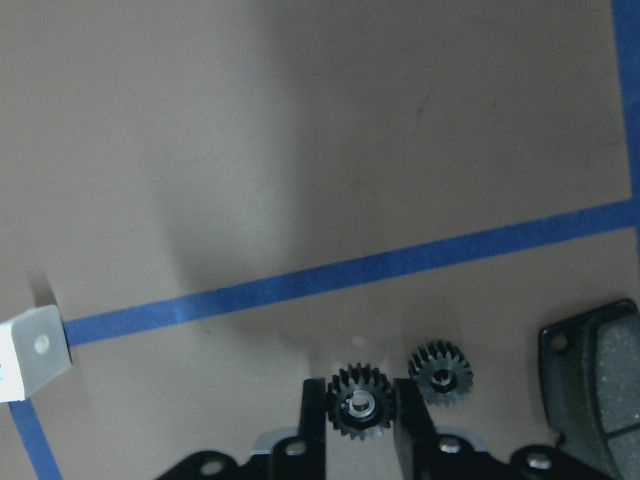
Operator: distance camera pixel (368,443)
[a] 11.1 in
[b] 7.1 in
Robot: b
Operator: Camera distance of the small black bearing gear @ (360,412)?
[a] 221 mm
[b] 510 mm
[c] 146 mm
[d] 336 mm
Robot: c
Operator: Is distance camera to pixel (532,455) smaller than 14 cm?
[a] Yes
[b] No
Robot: a
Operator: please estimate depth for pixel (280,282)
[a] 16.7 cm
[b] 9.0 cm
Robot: a
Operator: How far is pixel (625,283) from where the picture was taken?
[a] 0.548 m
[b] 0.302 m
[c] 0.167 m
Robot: c
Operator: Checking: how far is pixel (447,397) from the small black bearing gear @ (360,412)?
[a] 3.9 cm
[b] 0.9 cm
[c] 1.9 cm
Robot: a
